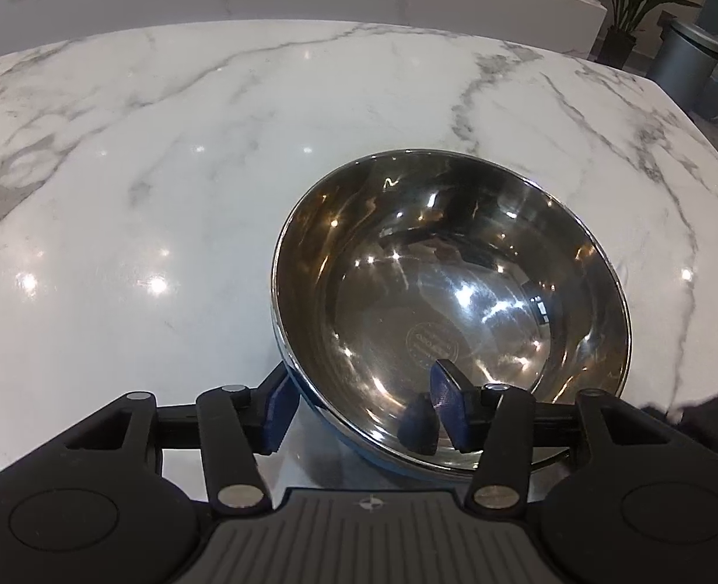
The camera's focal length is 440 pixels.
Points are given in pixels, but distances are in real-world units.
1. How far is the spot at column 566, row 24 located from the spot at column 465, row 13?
That's roughly 15.3 inches.
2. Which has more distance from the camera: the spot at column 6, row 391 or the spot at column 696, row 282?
It would be the spot at column 696, row 282.
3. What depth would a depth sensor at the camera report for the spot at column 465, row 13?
Close to 46.3 inches.
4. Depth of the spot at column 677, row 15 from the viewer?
Depth: 51.6 inches.
